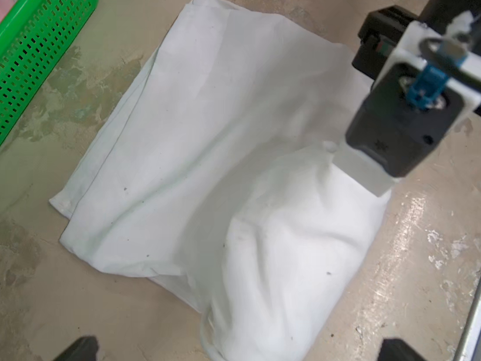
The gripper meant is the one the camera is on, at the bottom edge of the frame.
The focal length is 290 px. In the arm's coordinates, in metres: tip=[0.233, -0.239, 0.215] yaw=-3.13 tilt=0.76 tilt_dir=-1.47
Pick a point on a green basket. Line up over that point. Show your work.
Green basket: pixel (22, 38)
Spot straight below the gripper: (257, 318)
Error right in the picture ≈ -0.233 m
Error up in the picture ≈ 0.237 m
Picture right, in the arm's axes = (cos(yaw), sin(yaw)) = (cos(-3.13), sin(-3.13)) = (-1.000, -0.012)
Picture up, in the arm's axes = (-sin(yaw), cos(yaw)) = (0.012, -1.000)
Move = error right × picture right + error up × picture up = -0.233 × (-1.000, -0.012) + 0.237 × (0.012, -1.000) = (0.236, -0.234) m
Target = tip + move = (0.233, -0.239) + (0.236, -0.234) = (0.469, -0.473) m
Length of the move = √(0.236² + (-0.234)²) = 0.332 m
Lined up before the move (within 0.02 m)? 0.332 ≥ 0.02, so no
